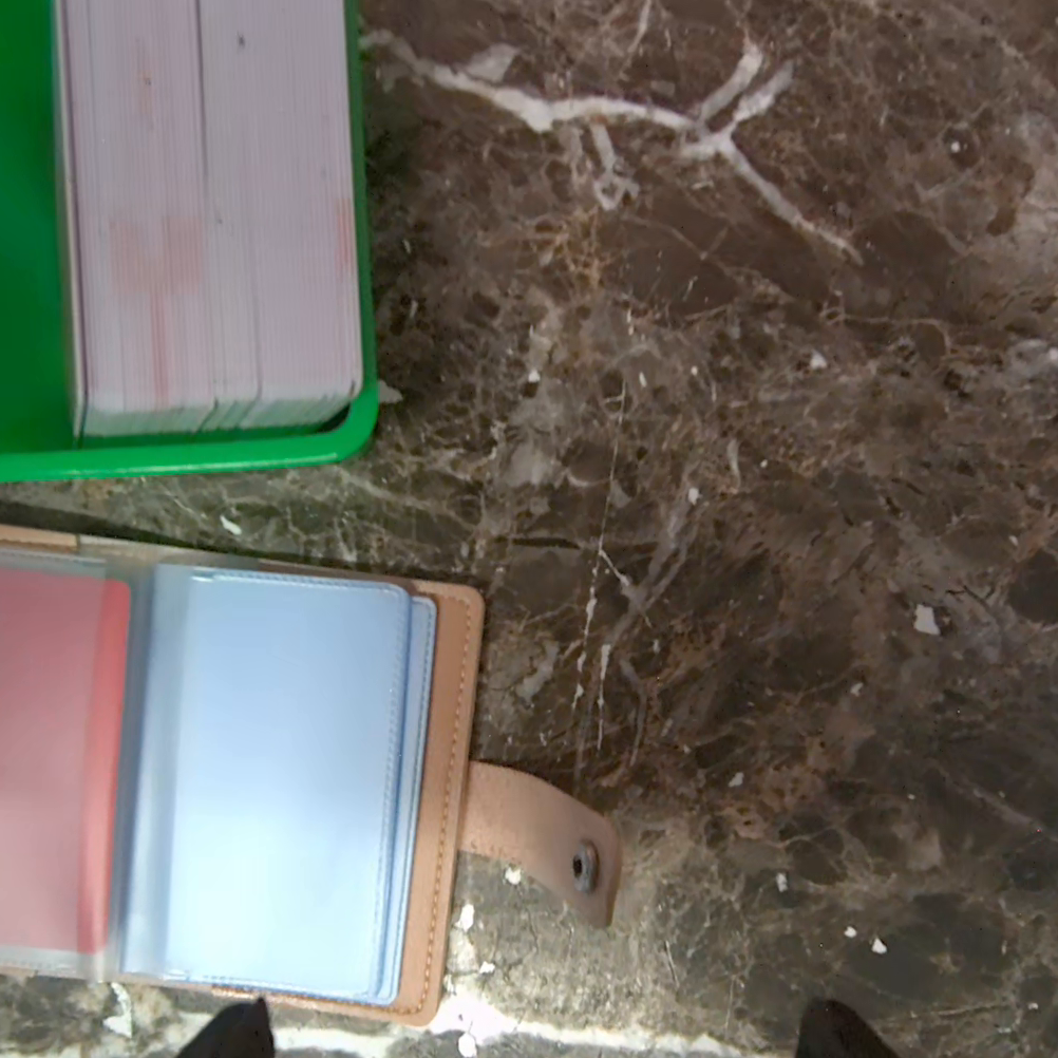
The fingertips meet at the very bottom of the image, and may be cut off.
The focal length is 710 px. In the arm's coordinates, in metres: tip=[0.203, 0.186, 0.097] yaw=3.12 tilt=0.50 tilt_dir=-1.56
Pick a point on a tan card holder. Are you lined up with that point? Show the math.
Tan card holder: at (490, 812)
Where the gripper would land: (535, 860)
Offset right in the picture: about -0.012 m
Offset up in the picture: about 0.011 m
Picture right, in the arm's axes = (cos(yaw), sin(yaw)) = (cos(3.12), sin(3.12)) = (-1.000, 0.022)
Picture up, in the arm's axes = (-sin(yaw), cos(yaw)) = (-0.022, -1.000)
Move = offset right * picture right + offset up * picture up = -0.012 * (-1.000, 0.022) + 0.011 * (-0.022, -1.000) = (0.012, -0.011) m
Goal = tip + move = (0.203, 0.186) + (0.012, -0.011) = (0.215, 0.175) m
Length of the move = sqrt(0.012^2 + (-0.011)^2) = 0.016 m
Lined up (within 0.02 m)? 0.016 < 0.02, so yes
